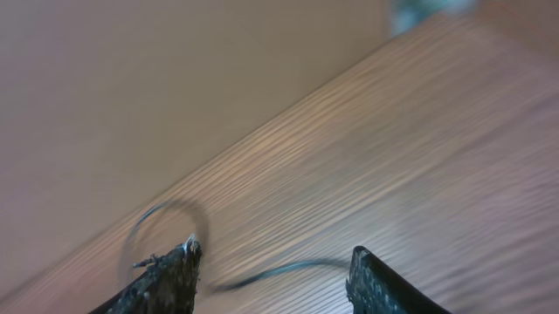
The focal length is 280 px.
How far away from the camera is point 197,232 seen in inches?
14.05

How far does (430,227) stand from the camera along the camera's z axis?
0.798 feet

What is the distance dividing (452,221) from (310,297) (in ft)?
0.465

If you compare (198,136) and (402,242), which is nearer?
(402,242)

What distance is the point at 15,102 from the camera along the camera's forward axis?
0.261 metres

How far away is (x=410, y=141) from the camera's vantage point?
0.935 ft

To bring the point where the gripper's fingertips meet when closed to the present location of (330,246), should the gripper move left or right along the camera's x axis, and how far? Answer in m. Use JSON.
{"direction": "right", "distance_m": 0.052}

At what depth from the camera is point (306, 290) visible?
266 millimetres

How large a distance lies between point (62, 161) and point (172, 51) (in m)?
0.186

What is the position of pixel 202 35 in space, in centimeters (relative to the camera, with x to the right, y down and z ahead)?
(-7.3, -11.8, 27.6)

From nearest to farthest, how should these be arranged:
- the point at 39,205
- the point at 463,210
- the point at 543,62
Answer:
the point at 463,210
the point at 543,62
the point at 39,205

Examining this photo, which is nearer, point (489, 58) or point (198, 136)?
point (489, 58)

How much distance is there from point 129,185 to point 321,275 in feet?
0.921

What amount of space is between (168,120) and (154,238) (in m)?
0.169

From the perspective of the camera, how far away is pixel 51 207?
0.366m

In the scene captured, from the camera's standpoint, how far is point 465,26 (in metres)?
0.315

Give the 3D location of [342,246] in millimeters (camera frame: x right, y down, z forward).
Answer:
(63, 87, 269)

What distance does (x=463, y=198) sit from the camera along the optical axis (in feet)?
0.793

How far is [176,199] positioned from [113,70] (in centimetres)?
19.6

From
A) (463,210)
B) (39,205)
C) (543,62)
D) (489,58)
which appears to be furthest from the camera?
(39,205)

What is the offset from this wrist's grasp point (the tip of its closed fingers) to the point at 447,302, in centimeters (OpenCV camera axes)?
(13.1, 7.8, 12.0)

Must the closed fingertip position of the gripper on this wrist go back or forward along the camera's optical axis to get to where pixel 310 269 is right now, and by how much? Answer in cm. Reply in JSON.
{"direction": "forward", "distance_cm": 17.8}

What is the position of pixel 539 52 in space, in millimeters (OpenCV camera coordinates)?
(246, -96, 264)

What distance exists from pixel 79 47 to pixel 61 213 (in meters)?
0.249

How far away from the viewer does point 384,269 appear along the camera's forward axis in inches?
2.91

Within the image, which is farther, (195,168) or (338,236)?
(195,168)

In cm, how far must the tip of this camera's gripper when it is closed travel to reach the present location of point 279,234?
21.6
